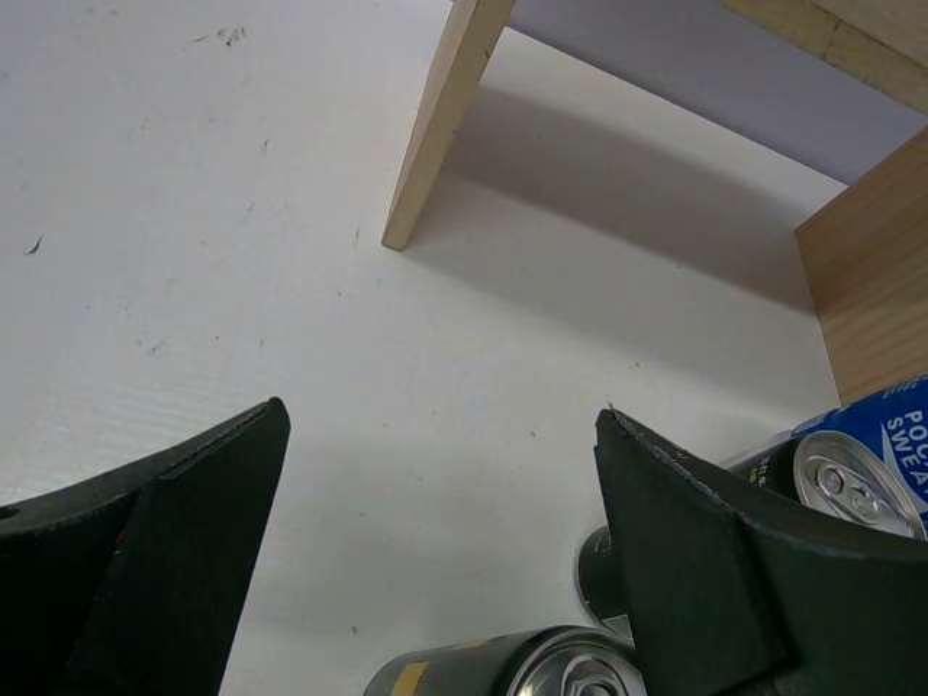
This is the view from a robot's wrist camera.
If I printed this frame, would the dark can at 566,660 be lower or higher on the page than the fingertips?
Lower
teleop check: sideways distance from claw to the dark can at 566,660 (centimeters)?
Right 3.1 cm
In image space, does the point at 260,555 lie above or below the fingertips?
Below
